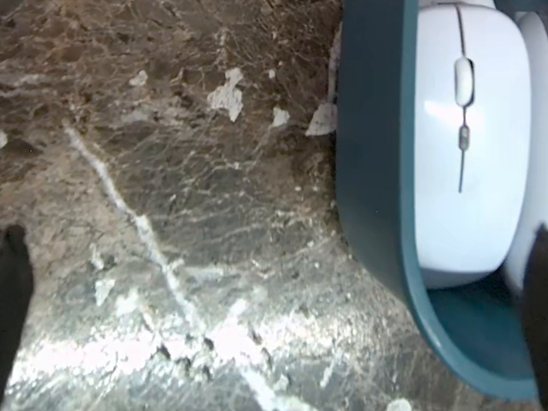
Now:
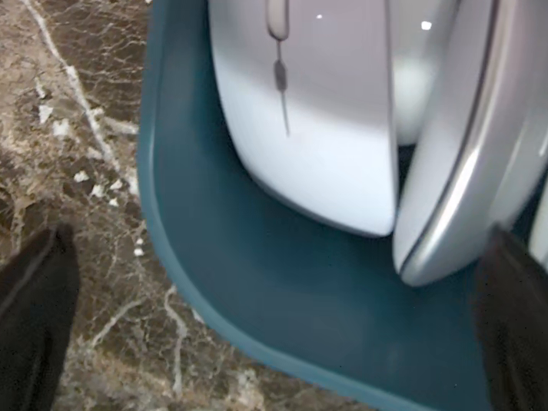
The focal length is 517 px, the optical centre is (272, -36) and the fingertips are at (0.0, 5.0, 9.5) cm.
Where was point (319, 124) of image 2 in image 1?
[486, 174]
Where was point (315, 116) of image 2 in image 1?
[483, 169]
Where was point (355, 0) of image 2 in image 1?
[514, 67]
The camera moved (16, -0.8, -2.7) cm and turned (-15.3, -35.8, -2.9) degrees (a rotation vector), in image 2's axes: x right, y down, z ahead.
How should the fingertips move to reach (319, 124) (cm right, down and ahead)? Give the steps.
Same point in image 1: (486, 174)
Lens distortion: small
Corrected for the turn = (486, 174) rotated by (15.3, 35.8, 2.9) degrees = (1017, 134)
Disparity in x = 1017 − 319 = 698 px
Pixels from centre = 1017 − 272 = 745 px
Depth = (focal length × move right − pixels from centre × move ahead) ÷ disparity = (517 × 16 − 745 × (-2.7)) ÷ 698 = (8272 − (-2011.5)) ÷ 698 = 10283.5 ÷ 698 = 14.7 cm
Right of the camera ≈ 1.4 cm
Down from the camera ≈ 4.3 cm
From the fingertips = (right, down, depth) − fingertips = (1.4, 4.3, 14.7) − (0.0, 5.0, 9.5) = (1.4, -0.7, 5.2) cm
Between the fingers? no
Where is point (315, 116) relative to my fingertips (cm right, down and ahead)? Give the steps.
Same point in image 1: (483, 169)
Lens distortion: small
Corrected for the turn = (483, 169) rotated by (15.3, 35.8, 2.9) degrees = (1012, 125)
Disparity in x = 1012 − 315 = 697 px
Pixels from centre = 1012 − 272 = 740 px
Depth = (focal length × move right − pixels from centre × move ahead) ÷ disparity = (517 × 16 − 740 × (-2.7)) ÷ 697 = (8272 − (-1998)) ÷ 697 = 10270 ÷ 697 = 14.7 cm
Right of the camera ≈ 1.2 cm
Down from the camera ≈ 4.1 cm
From the fingertips = (right, down, depth) − fingertips = (1.2, 4.1, 14.7) − (0.0, 5.0, 9.5) = (1.2, -0.9, 5.2) cm
Between the fingers? no
